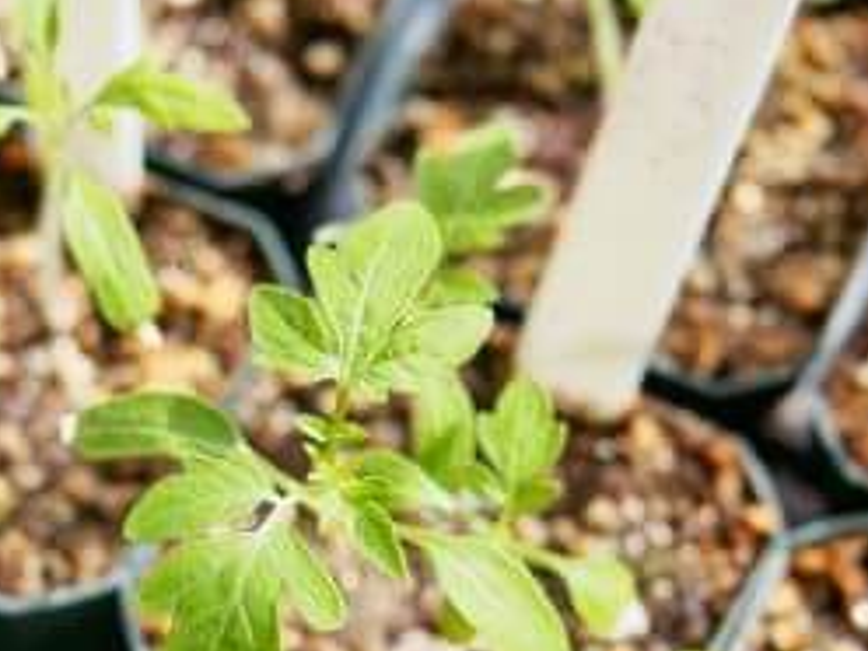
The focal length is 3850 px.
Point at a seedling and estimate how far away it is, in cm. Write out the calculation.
Location: (355, 491)
Edges: (145, 575), (558, 421)
Size in the image = √((558 − 145)² + (575 − 421)²) = 441 px
Physical size ≈ 4.6 cm
Depth = focal length × physical size / size in the image = 3850 × 4.6 / 441 = 40.2 cm
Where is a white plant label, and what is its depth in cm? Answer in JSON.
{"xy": [659, 162], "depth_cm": 43.5}
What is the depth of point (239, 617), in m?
0.393
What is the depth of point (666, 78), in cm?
42.4
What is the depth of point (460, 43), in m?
0.523
